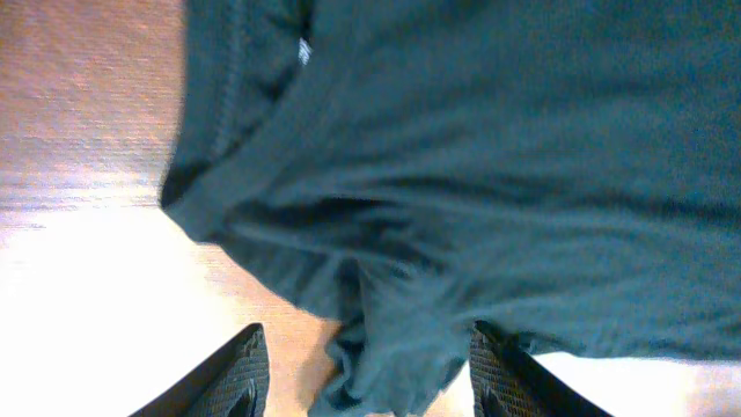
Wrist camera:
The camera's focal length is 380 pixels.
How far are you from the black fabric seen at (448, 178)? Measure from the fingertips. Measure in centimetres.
12.0 cm

